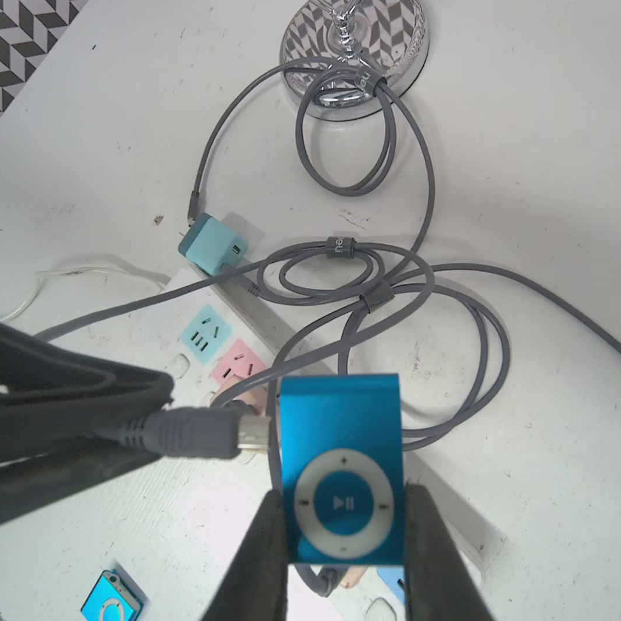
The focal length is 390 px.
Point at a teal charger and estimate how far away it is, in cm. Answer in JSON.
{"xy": [214, 247], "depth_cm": 33.2}
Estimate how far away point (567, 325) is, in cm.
27.1
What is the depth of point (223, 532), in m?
0.285
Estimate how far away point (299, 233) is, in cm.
34.5
